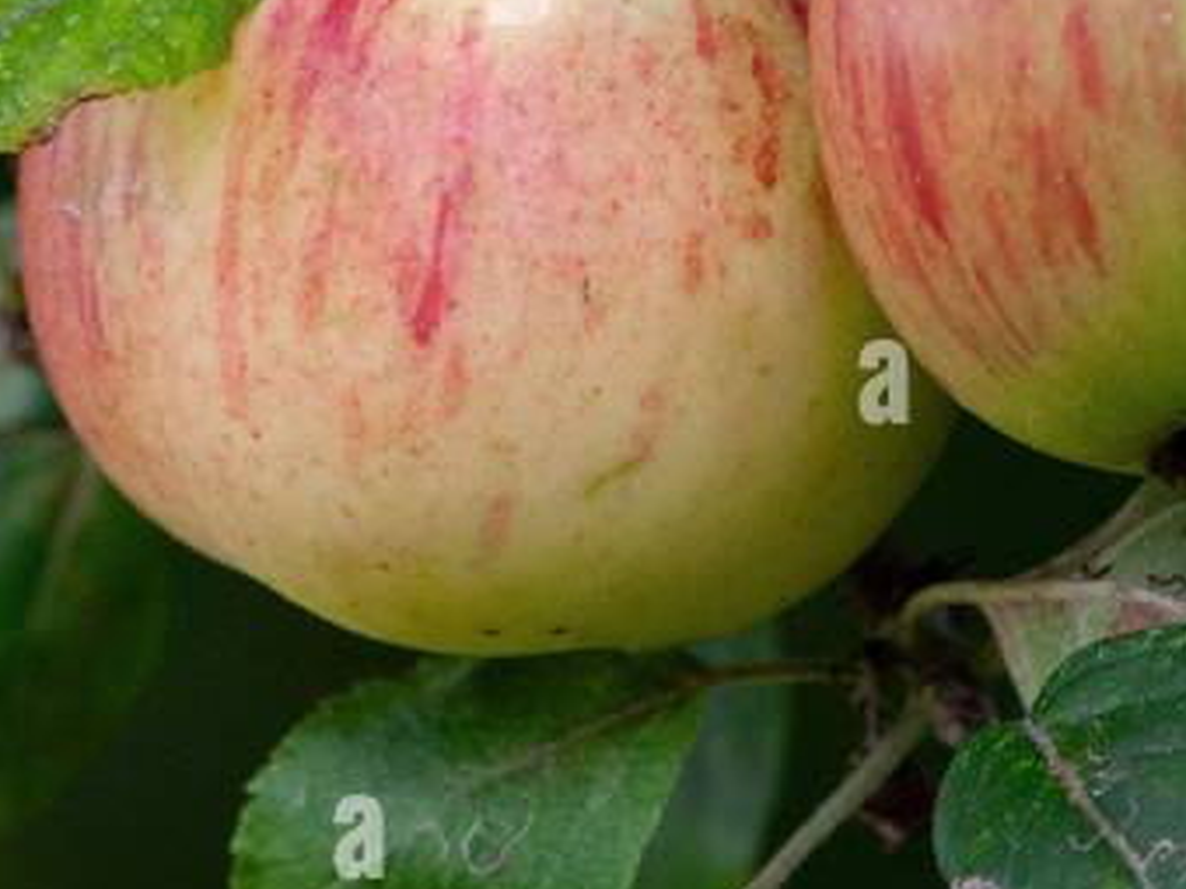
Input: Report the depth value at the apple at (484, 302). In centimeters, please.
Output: 57.2 cm
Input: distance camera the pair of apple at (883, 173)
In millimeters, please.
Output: 562 mm
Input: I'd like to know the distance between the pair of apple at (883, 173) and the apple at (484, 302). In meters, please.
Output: 0.033 m
